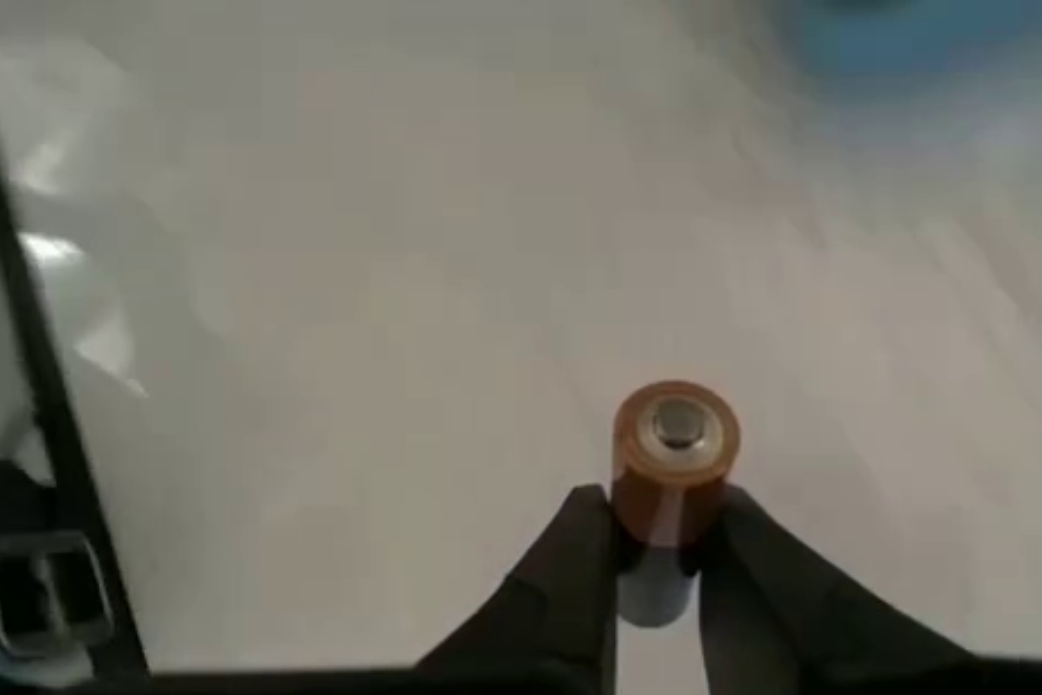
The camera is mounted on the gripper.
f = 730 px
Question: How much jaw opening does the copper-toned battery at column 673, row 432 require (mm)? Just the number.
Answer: 15

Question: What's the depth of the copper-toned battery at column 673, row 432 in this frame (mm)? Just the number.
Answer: 96

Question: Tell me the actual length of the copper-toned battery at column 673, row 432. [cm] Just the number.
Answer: 2.2

